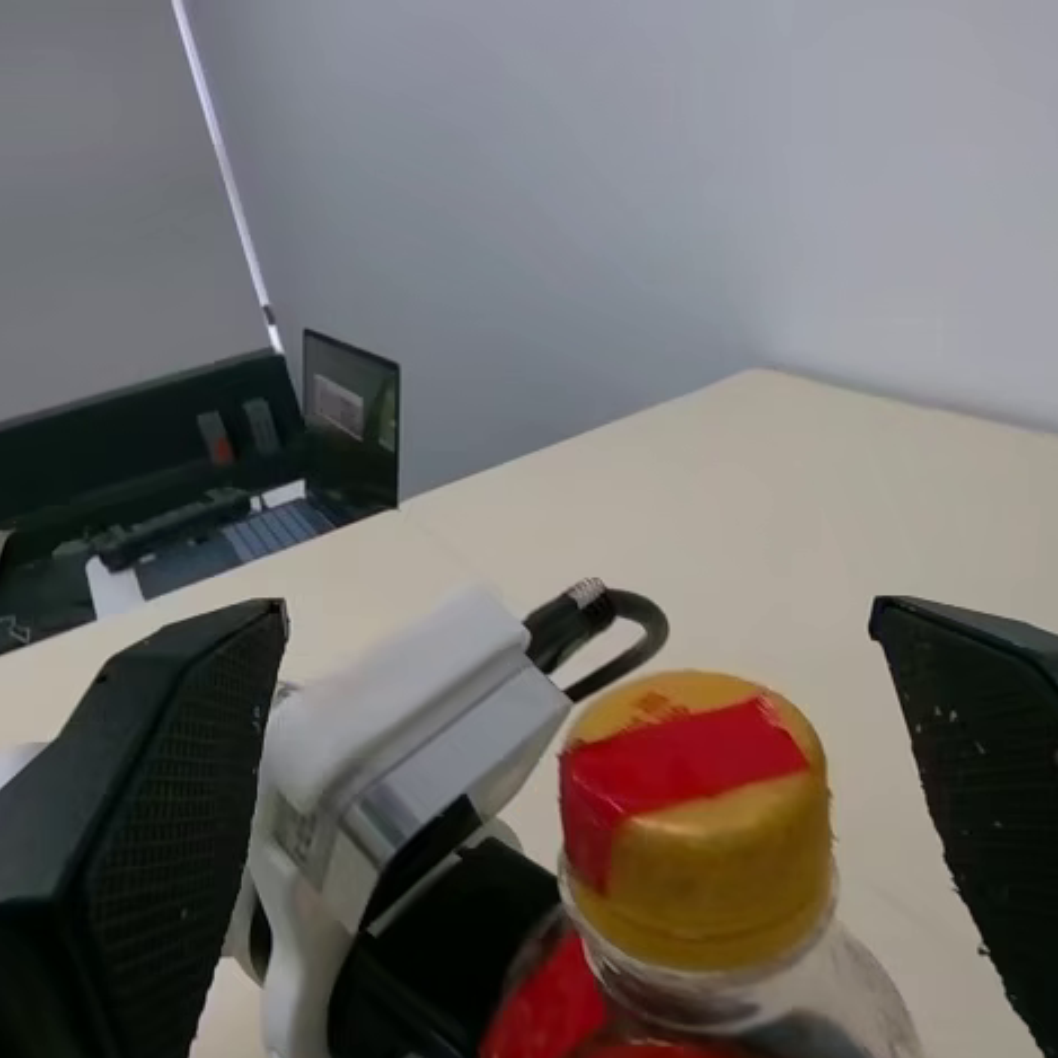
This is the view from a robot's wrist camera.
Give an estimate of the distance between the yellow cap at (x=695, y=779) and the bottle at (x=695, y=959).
About 1.8 cm
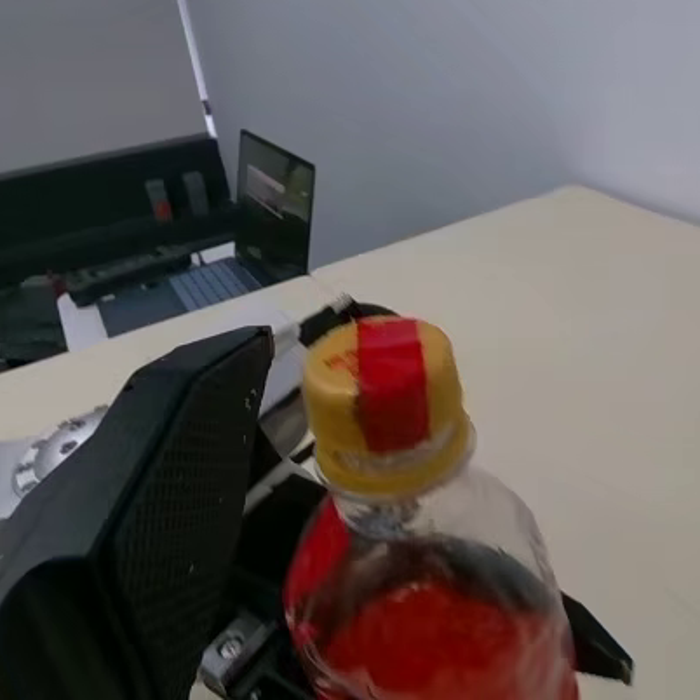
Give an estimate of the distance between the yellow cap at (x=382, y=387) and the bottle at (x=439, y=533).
About 3.7 cm
